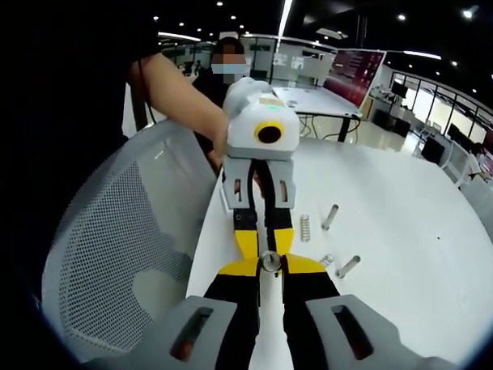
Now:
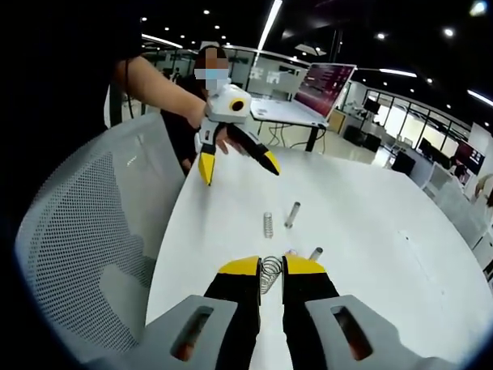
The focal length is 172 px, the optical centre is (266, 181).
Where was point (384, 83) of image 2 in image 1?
[410, 66]
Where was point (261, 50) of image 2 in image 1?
[282, 36]
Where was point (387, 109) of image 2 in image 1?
[414, 93]
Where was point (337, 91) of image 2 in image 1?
[368, 79]
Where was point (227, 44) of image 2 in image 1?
[247, 33]
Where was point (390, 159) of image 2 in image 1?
[419, 145]
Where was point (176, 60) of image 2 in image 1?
[196, 53]
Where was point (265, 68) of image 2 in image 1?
[288, 54]
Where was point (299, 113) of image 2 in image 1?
[330, 103]
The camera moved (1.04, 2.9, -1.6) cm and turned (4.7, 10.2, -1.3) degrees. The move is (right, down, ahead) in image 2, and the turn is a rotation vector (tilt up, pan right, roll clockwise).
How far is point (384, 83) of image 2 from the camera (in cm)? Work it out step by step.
In image 1: (410, 66)
Lens distortion: too large to triangulate
Depth: about 430.8 cm
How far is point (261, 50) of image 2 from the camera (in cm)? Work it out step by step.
In image 1: (282, 36)
Lens distortion: too large to triangulate
Depth: about 438.5 cm
